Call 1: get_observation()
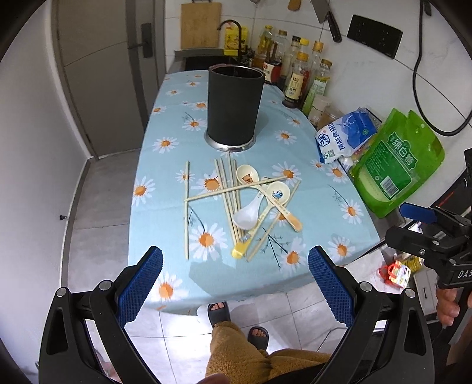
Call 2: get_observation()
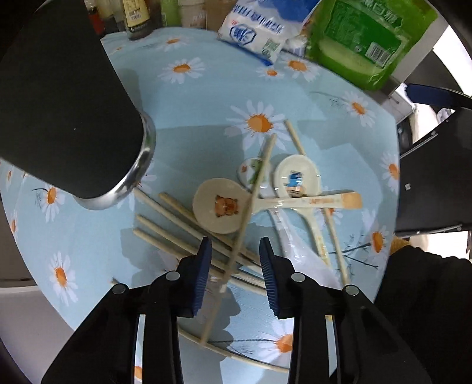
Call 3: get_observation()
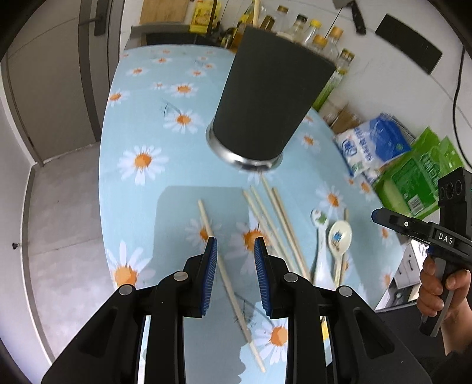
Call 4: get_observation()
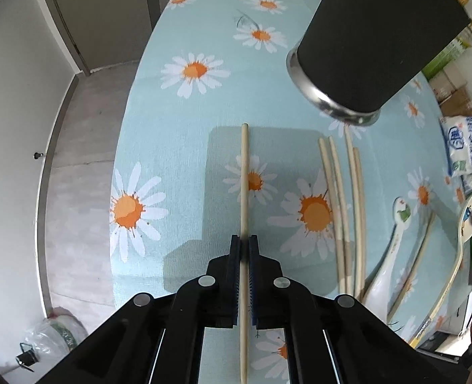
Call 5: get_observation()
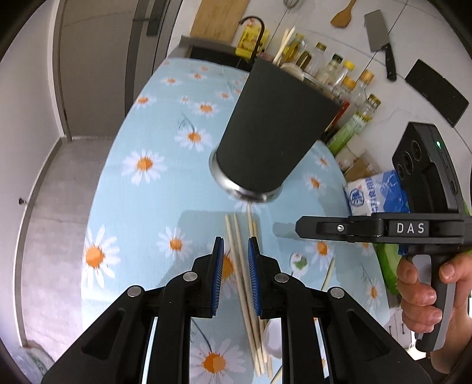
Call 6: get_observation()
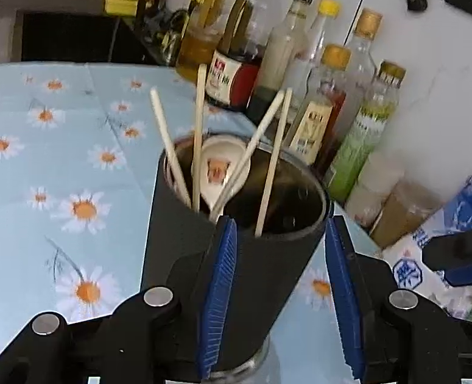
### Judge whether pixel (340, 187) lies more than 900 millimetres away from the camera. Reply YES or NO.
NO

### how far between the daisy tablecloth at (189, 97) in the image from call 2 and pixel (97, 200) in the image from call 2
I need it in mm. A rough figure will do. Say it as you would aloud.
one hundred forty-one millimetres

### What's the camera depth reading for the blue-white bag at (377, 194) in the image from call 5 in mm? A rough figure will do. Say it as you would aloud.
two hundred ninety-four millimetres

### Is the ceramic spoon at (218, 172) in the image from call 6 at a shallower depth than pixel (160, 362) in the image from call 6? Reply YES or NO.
NO

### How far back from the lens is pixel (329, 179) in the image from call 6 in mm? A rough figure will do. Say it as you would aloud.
five hundred twenty millimetres

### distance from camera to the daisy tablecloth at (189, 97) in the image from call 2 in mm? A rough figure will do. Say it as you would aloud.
one hundred seventy-three millimetres

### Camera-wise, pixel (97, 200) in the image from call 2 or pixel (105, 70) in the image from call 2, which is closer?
pixel (105, 70) in the image from call 2

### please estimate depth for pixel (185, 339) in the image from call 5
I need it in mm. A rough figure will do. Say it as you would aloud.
forty-seven millimetres

